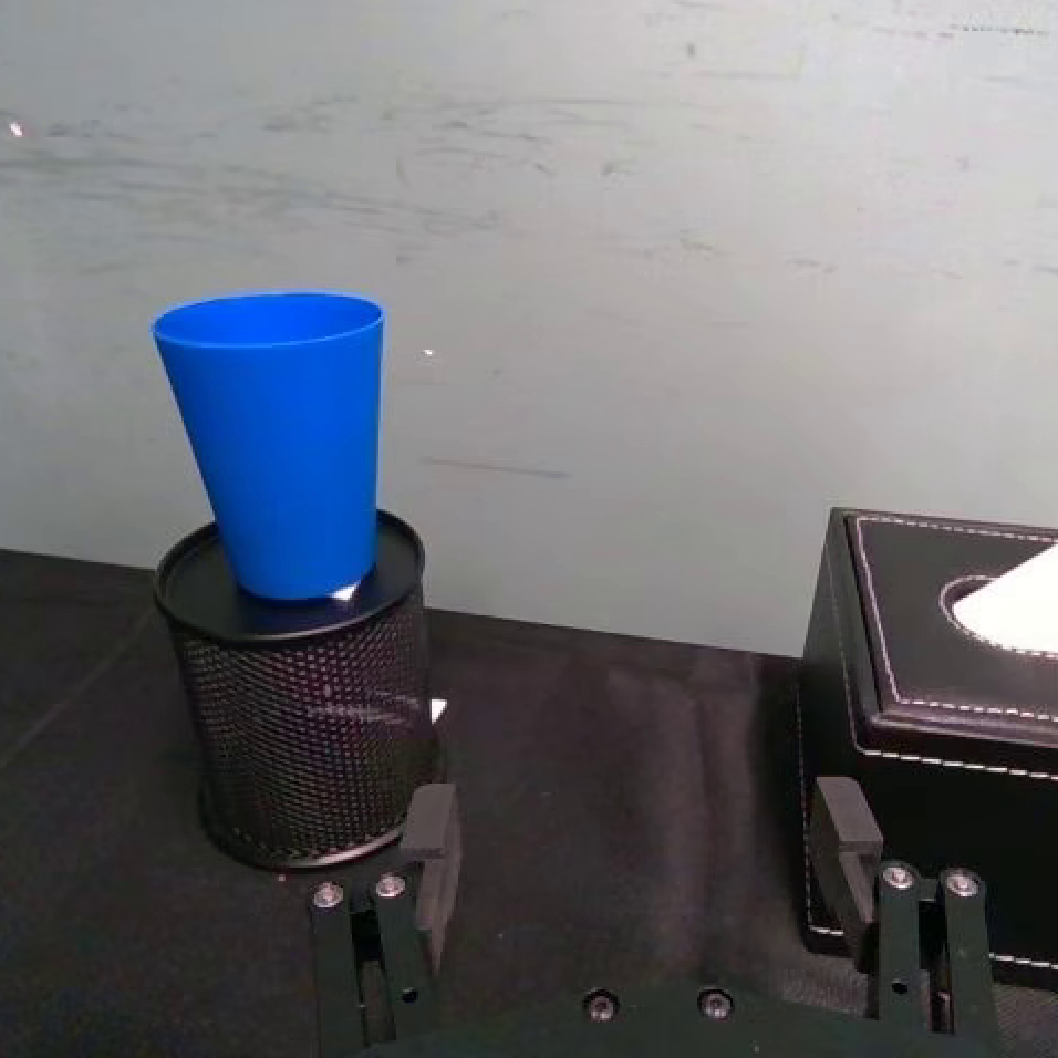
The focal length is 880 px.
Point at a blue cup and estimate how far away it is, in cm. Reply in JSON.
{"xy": [275, 372], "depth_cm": 22.3}
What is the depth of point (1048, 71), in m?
0.492
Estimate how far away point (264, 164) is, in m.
0.621
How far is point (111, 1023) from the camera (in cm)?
24.5
